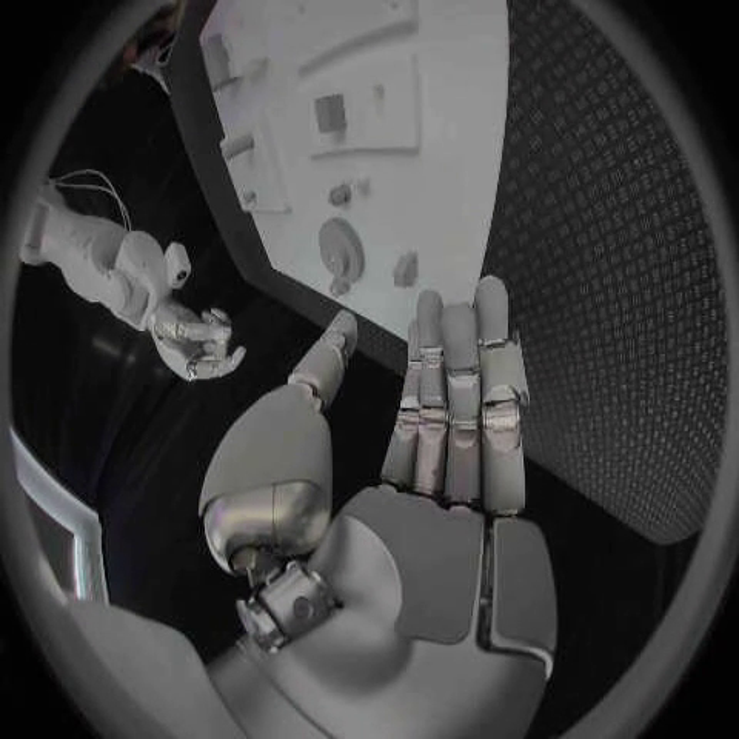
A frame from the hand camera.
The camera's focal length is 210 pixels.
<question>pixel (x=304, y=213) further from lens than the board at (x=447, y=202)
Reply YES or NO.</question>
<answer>YES</answer>
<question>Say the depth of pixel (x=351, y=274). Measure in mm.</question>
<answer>218 mm</answer>
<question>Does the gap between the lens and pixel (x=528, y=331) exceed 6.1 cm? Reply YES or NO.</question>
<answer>YES</answer>
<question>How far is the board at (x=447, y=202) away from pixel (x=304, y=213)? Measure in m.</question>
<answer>0.174 m</answer>
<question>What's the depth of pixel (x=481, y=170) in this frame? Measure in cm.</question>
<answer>9.1 cm</answer>
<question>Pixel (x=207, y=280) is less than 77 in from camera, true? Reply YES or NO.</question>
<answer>YES</answer>
